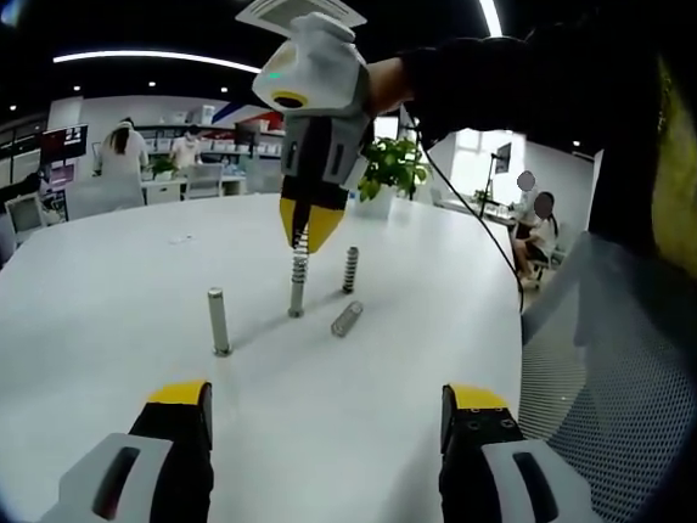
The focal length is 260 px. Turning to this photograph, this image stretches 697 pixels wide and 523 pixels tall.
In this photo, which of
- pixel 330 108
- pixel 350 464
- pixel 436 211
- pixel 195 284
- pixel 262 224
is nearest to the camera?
pixel 350 464

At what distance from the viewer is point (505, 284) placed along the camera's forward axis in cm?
44.1

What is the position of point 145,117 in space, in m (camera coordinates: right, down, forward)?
(-3.924, -2.905, 3.261)

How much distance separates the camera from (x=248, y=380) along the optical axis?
0.544 ft

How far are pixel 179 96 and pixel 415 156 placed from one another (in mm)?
5542

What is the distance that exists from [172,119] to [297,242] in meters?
5.71

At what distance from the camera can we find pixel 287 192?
0.756ft

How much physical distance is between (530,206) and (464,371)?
3.46 m

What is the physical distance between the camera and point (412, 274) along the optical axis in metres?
0.42

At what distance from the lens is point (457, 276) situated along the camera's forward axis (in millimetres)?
444

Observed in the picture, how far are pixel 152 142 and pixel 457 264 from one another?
5.55m

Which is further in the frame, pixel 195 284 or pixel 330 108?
pixel 195 284

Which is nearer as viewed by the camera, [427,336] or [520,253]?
[427,336]

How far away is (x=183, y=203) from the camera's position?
0.86 metres

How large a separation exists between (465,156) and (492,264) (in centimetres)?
524.2

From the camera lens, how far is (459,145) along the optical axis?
4.82 m

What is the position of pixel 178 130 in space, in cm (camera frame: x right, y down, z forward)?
(-340.0, -270.5, 388.1)

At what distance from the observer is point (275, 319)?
249 mm

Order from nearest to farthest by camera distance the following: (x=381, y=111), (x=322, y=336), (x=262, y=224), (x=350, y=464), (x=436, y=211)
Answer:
(x=350, y=464), (x=381, y=111), (x=322, y=336), (x=262, y=224), (x=436, y=211)

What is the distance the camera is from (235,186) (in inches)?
118.48

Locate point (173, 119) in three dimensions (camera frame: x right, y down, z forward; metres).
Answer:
(-3.493, -2.935, 3.735)

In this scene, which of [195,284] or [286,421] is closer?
[286,421]

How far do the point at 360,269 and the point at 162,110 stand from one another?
18.766ft
